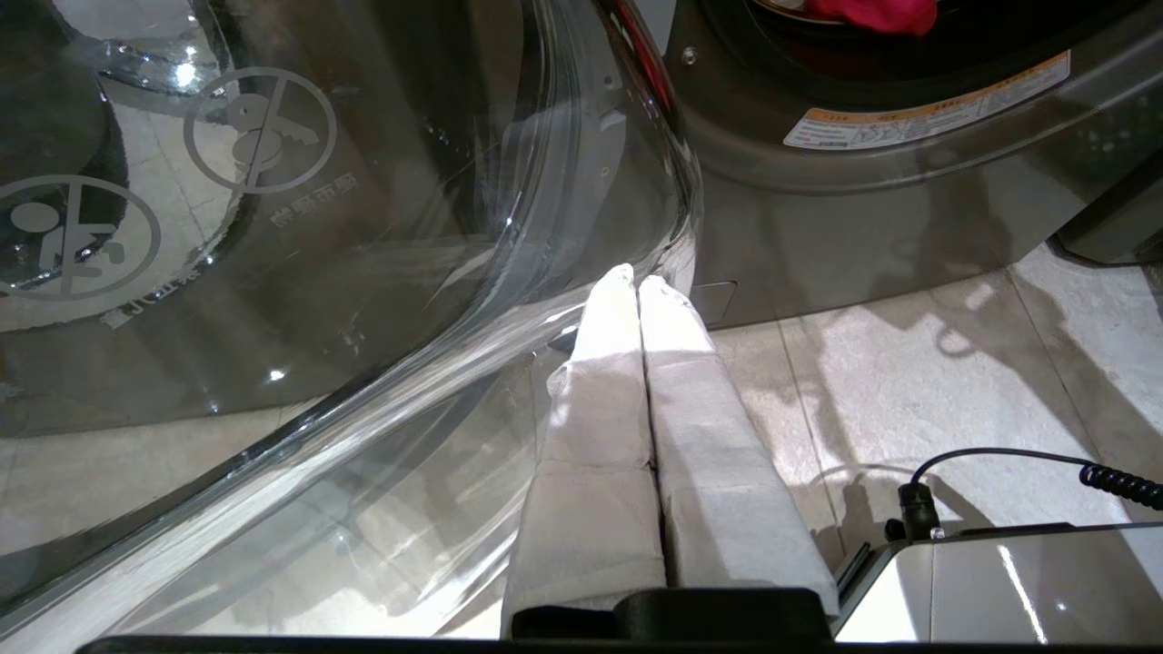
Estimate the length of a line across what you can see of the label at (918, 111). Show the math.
Actual size ≈ 24.7 cm
Endpoints: (784, 142), (1065, 79)
Apparent size = √((1065 − 784)² + (142 − 79)²) = 288 px
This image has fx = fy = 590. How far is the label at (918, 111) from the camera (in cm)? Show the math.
Distance = focal length × actual size / apparent size = 590 × 24.7 / 288 = 50.6 cm
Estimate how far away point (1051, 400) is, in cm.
75.9
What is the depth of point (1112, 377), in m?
0.77
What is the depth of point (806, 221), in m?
0.56
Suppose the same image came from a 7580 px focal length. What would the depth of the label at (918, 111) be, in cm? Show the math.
Distance = focal length × actual size / apparent size = 7580 × 24.7 / 288 = 650.1 cm
